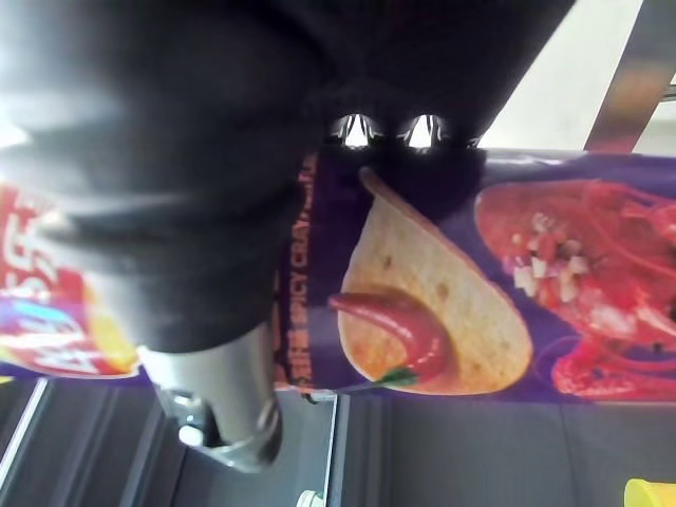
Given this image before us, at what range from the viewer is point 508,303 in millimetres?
75

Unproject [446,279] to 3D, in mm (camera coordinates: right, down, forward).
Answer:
(28, 3, 76)

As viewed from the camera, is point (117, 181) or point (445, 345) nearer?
point (117, 181)

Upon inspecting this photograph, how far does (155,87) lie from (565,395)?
0.11 metres

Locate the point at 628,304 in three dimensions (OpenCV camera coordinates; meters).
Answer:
(0.069, 0.009, 0.073)

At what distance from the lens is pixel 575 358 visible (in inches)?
3.04

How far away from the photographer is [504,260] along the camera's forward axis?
0.07 m

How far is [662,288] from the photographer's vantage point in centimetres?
7.2

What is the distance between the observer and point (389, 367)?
0.08 meters

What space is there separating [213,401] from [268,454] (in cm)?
2.4

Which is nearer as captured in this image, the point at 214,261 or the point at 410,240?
the point at 214,261

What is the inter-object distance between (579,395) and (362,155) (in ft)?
0.27

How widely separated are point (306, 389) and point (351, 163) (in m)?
0.06

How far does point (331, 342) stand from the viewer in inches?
3.06

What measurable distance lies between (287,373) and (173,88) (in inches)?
2.59

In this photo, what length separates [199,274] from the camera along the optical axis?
0.172 feet

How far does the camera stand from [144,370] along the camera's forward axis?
3.26 inches

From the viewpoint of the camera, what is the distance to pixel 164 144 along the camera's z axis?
0.04 metres

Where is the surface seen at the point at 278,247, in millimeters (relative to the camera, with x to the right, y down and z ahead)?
(-10, -3, 62)
